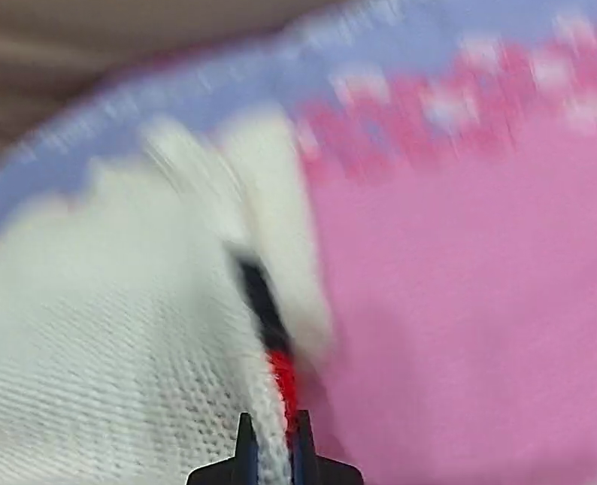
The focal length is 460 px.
From the lens, the point at 553,410 is about 13cm away.
The camera sees the point at 365,101 at a depth of 31cm.
The photo places the point at 553,224 at a depth of 18cm.
